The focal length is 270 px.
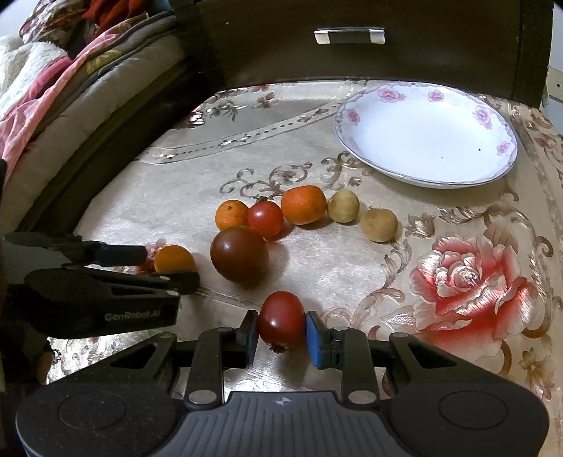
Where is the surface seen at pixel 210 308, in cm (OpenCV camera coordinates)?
(-5.2, 5.8, 18.7)

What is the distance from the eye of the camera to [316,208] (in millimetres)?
195

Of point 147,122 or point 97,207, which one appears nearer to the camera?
point 97,207

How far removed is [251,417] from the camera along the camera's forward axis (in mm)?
47

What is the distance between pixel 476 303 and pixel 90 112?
17.49 inches

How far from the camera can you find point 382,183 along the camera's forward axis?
8.66 inches

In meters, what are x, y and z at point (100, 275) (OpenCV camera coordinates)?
(-0.089, 0.021, 0.110)

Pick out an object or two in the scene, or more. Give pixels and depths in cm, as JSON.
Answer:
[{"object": "dark tomato", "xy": [239, 254], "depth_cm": 17.3}, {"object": "red tomato", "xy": [282, 319], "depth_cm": 12.7}, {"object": "empty white plate", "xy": [426, 134], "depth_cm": 23.2}]

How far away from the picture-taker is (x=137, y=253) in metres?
0.20

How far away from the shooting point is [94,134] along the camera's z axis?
28.9 cm

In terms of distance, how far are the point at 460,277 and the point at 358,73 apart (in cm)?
29.4

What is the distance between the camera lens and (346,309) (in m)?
0.16

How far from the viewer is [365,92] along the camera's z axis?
26.3cm

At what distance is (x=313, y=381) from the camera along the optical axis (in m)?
0.14

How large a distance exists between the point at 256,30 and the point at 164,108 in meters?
0.19

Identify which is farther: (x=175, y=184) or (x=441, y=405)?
(x=175, y=184)

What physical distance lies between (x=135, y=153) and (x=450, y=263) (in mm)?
403

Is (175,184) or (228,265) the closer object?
(228,265)
